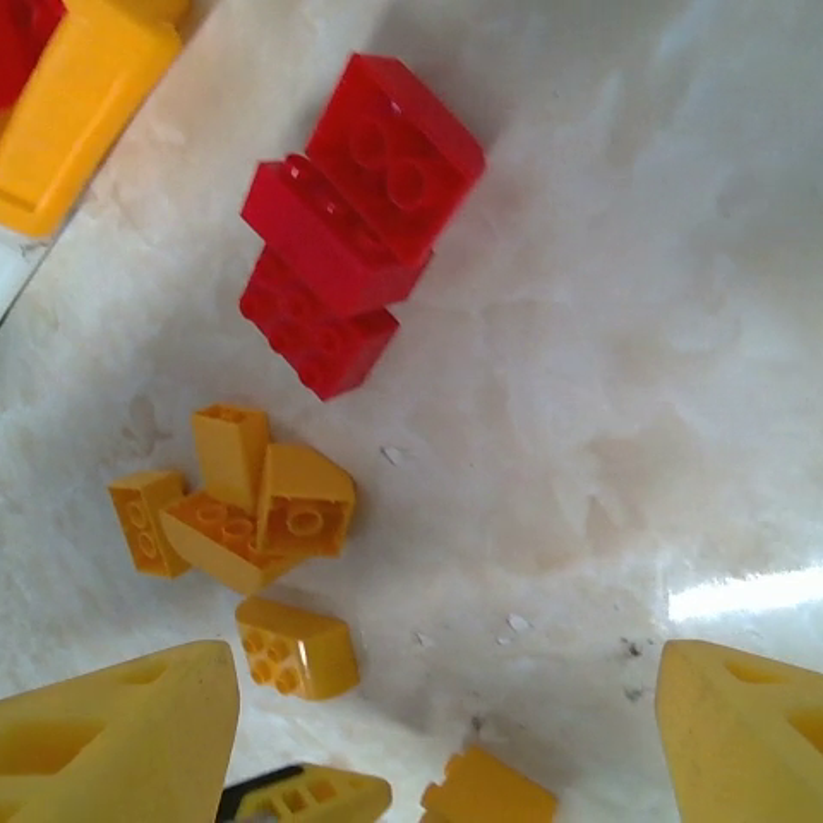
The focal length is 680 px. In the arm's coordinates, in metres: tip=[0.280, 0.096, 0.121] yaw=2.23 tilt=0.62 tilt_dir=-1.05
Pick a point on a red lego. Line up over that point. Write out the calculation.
Red lego: at (398, 155)
Spot straight below the gripper: (688, 427)
Error right in the image ≈ -0.076 m
Error up in the image ≈ 0.067 m
Image right, in the arm's axes = (cos(yaw), sin(yaw)) = (cos(2.23), sin(2.23)) = (-0.612, 0.790)
Image up, in the arm's axes = (-sin(yaw), cos(yaw)) = (-0.790, -0.612)
Move = error right · image right + error up · image up = -0.076 · (-0.612, 0.790) + 0.067 · (-0.790, -0.612) = (-0.006, -0.101) m
New position = tip + move = (0.280, 0.096) + (-0.006, -0.101) = (0.274, -0.005) m
Distance to move = √((-0.006)² + (-0.101)²) = 0.101 m
Lined up before the move (within 0.02 m)? 0.101 ≥ 0.02, so no
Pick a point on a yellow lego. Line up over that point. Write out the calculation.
Yellow lego: at (299, 650)
Spot straight below the gripper: (688, 427)
Error right in the image ≈ -0.139 m
Error up in the image ≈ -0.127 m
Image right, in the arm's axes = (cos(yaw), sin(yaw)) = (cos(2.23), sin(2.23)) = (-0.612, 0.790)
Image up, in the arm's axes = (-sin(yaw), cos(yaw)) = (-0.790, -0.612)
Move = error right · image right + error up · image up = -0.139 · (-0.612, 0.790) + (-0.127) · (-0.790, -0.612) = (0.185, -0.032) m
New position = tip + move = (0.280, 0.096) + (0.185, -0.032) = (0.465, 0.064) m
Distance to move = √(0.185² + (-0.032)²) = 0.188 m
Lined up before the move (within 0.02 m)? 0.188 ≥ 0.02, so no
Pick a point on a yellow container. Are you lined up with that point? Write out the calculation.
Yellow container: at (21, 170)
Spot straight below the gripper: (688, 427)
Error right in the image ≈ -0.235 m
Error up in the image ≈ 0.063 m
Image right, in the arm's axes = (cos(yaw), sin(yaw)) = (cos(2.23), sin(2.23)) = (-0.612, 0.790)
Image up, in the arm's axes = (-sin(yaw), cos(yaw)) = (-0.790, -0.612)
Move = error right · image right + error up · image up = -0.235 · (-0.612, 0.790) + 0.063 · (-0.790, -0.612) = (0.094, -0.224) m
New position = tip + move = (0.280, 0.096) + (0.094, -0.224) = (0.374, -0.128) m
Distance to move = √(0.094² + (-0.224)²) = 0.243 m
Lined up (within 0.02 m)? 0.243 ≥ 0.02, so no
